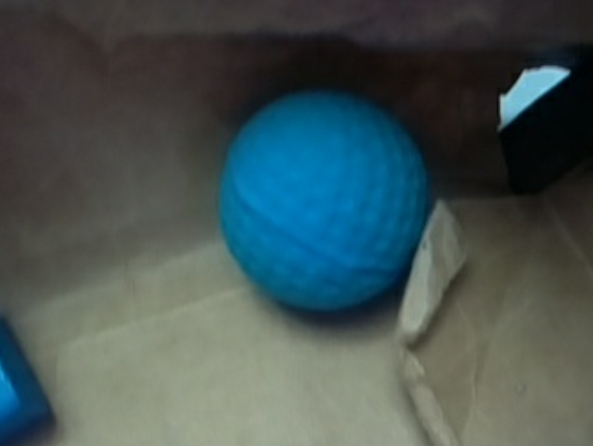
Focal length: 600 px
Using depth, how far is the spot at column 17, row 101 from the spot at column 333, row 397? I need it in inches. Roughly is fine. Write numbers in words.
=> Three inches
Camera-to-spot at column 82, row 51 range? I need it in inches. Roughly is fine. Write numbers in words.
=> Four inches
What distance is there between the spot at column 386, row 346 and the spot at column 11, row 383? I need it in inches. Roughly is fine. Write numbers in words.
=> Three inches
Please report the distance between the lens and the spot at column 115, row 139. I need it in inches. Roughly is fine. Write numbers in words.
=> Five inches
